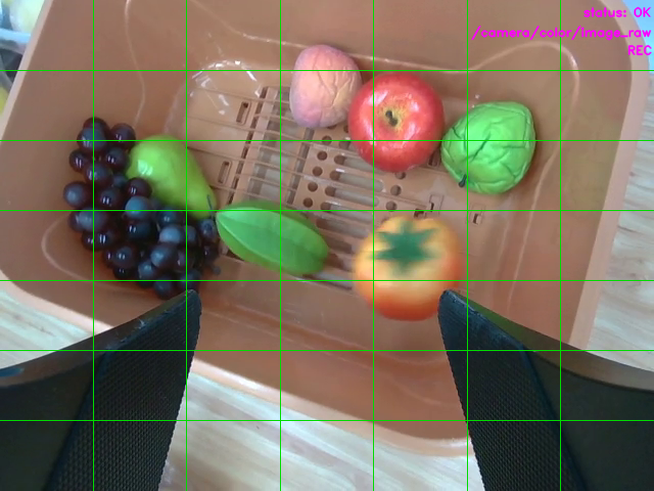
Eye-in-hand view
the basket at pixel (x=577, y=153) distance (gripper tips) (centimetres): 19.8
